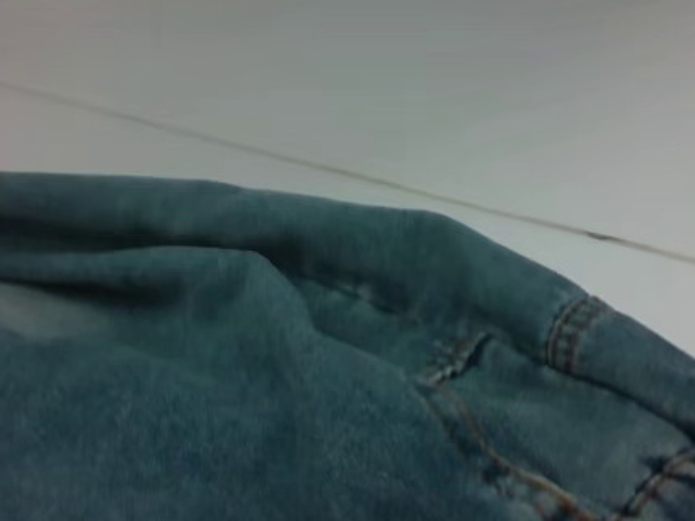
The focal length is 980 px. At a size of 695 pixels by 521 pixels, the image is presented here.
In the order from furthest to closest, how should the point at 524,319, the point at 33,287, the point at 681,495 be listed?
the point at 33,287 > the point at 524,319 > the point at 681,495

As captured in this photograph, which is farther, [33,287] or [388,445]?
[33,287]

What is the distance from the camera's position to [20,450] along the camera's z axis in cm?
29.0

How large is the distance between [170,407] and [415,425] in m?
0.076

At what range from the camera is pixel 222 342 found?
33.1 cm

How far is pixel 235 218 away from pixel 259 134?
179mm

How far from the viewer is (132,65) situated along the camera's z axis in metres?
0.664

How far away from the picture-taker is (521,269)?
0.337 meters

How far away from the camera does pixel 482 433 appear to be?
0.277 meters

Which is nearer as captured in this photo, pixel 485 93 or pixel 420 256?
pixel 420 256

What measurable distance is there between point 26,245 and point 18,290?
2.2cm

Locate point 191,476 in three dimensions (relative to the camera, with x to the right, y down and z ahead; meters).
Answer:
(-0.044, 0.061, 0.278)

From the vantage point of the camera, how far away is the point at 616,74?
2.000 ft

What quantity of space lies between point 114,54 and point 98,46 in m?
0.026

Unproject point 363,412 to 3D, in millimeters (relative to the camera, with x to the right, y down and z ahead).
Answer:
(5, 43, 281)

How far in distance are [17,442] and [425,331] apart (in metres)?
0.136

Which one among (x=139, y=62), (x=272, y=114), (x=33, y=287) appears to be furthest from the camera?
(x=139, y=62)

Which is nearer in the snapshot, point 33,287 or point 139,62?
point 33,287

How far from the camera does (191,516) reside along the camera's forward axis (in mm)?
266

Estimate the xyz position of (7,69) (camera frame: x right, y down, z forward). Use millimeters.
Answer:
(-230, -129, 667)

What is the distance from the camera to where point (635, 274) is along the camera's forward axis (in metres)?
0.391

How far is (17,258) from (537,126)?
0.938 ft

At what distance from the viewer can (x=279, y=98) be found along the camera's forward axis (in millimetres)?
596
